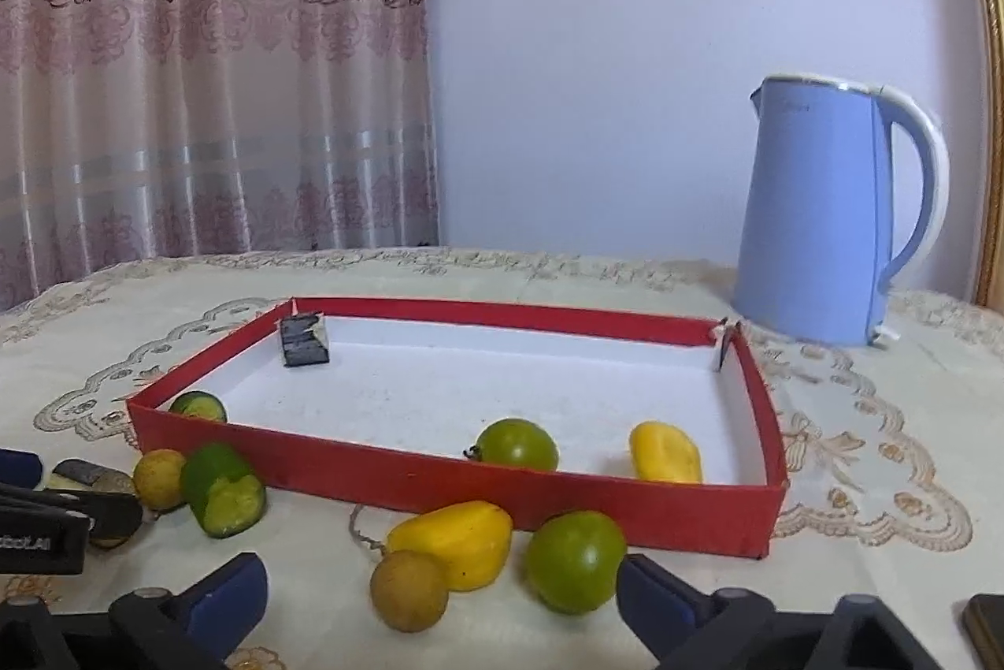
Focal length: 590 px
- For my depth test, please say which of the red tray near (428, 478) and the brown longan near (409, 590) is the farther object. Reply in plain English.
- Checking the red tray near (428, 478) against the brown longan near (409, 590), the farther from the camera turns out to be the red tray.
- For this photo, is the green fruit near (576, 560) or the blue kettle near (830, 213) closer to the camera? Reply in plain English.
- Between the green fruit near (576, 560) and the blue kettle near (830, 213), the one more in the foreground is the green fruit.
- open gripper how much for the brown longan near (409, 590)? Reply in plain English.
- The brown longan near (409, 590) is roughly 2.6 centimeters across.
- What's the camera's distance to the yellow fruit near (460, 544)? Reply in plain English.
- The z-distance from the camera to the yellow fruit near (460, 544) is 19.8 centimeters.
